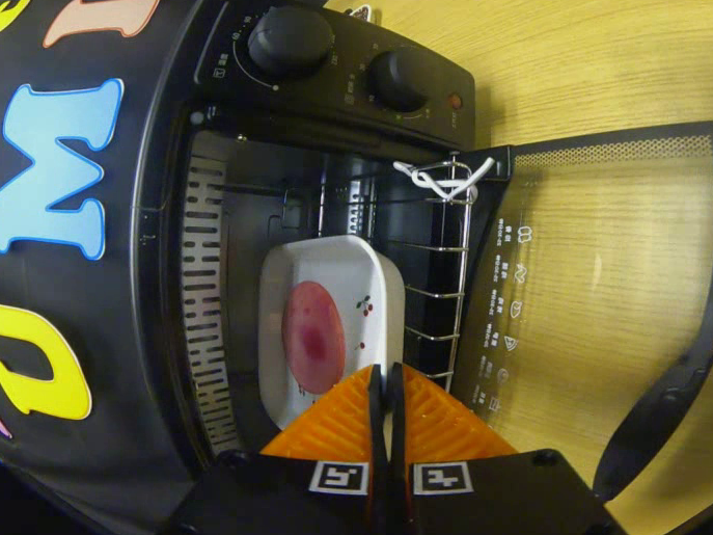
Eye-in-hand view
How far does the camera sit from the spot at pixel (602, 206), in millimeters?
approx. 116 millimeters
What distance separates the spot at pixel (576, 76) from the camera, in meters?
approx. 0.110 meters
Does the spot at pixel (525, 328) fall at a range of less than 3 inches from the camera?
nope
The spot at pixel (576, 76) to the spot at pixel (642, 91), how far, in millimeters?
approx. 38 millimeters
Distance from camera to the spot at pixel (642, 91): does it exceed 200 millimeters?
nope
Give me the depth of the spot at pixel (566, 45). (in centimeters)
approx. 10.9 centimeters
